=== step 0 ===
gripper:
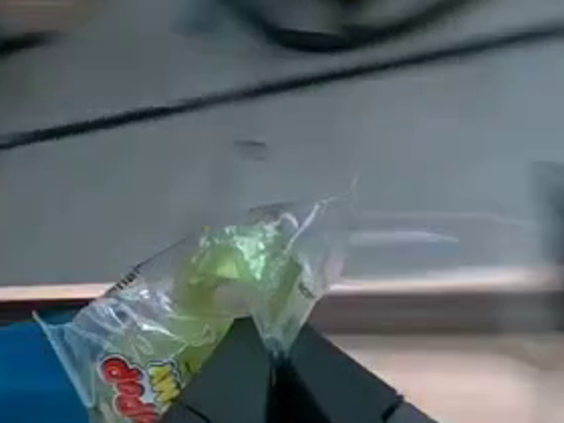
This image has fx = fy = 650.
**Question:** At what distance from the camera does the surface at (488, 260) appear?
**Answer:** 4.7 ft

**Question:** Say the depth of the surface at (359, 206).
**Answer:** 5.5 ft

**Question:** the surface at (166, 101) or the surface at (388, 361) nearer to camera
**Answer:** the surface at (388, 361)

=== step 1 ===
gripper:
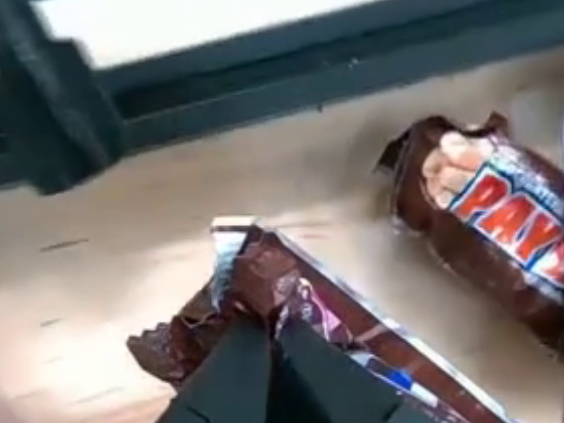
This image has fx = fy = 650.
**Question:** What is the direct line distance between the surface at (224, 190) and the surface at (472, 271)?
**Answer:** 0.2 ft

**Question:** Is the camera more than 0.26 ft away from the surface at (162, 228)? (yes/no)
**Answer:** yes

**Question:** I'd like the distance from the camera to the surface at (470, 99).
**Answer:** 0.6 ft

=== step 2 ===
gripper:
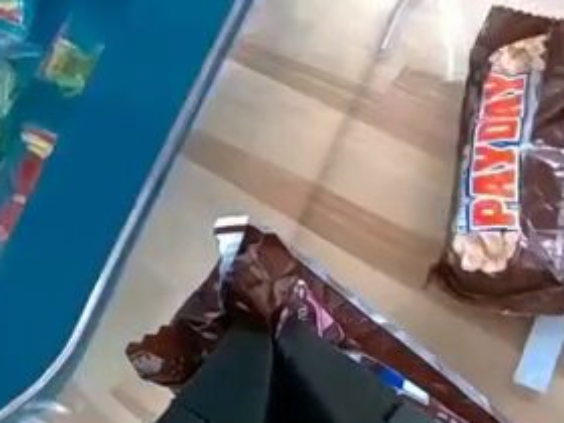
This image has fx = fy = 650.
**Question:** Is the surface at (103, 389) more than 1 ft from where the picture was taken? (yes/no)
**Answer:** no

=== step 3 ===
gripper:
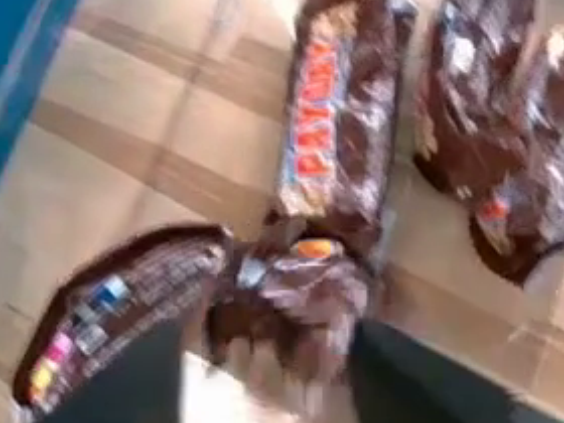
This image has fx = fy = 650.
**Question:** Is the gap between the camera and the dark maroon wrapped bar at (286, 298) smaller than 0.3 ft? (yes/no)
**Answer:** no

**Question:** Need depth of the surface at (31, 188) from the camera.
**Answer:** 0.8 ft

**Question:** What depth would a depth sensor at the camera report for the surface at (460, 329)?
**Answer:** 0.7 ft

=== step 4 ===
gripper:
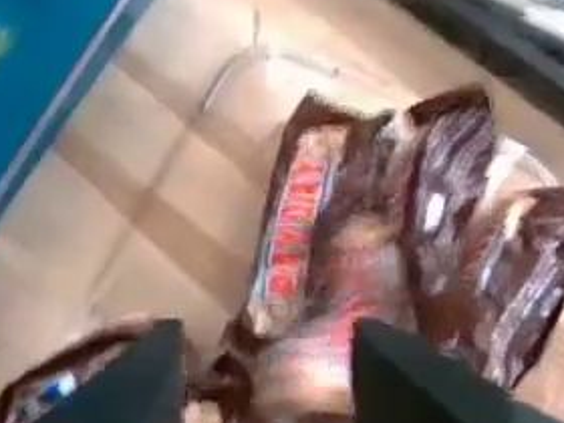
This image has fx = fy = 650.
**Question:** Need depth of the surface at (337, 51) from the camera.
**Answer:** 0.9 ft

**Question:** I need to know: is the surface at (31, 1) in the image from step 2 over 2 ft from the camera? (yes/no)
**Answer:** no

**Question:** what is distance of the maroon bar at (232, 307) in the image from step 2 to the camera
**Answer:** 0.4 ft

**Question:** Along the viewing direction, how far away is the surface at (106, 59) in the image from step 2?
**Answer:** 0.7 ft

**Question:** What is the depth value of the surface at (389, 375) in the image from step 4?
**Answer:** 0.3 ft

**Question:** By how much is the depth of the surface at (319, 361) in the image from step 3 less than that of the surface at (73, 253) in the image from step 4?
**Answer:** 0.2 ft

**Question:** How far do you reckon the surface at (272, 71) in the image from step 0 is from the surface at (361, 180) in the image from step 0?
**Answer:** 2.0 ft

